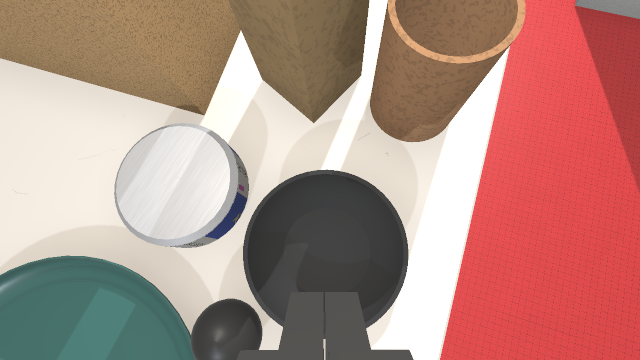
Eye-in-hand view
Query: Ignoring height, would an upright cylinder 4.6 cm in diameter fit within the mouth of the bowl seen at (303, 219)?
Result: Yes.
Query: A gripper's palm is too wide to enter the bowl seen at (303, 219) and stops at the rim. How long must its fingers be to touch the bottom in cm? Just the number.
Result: 3.0
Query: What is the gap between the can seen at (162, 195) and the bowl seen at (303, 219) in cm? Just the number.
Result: 1.8
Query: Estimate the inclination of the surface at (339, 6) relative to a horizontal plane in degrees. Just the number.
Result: 90
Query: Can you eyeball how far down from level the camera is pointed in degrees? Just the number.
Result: 76
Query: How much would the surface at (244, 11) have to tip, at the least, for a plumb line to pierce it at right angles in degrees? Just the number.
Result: 90
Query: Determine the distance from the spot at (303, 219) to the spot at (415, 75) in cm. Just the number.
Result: 12.0
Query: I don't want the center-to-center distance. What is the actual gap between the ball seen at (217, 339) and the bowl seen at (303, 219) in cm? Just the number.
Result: 1.1
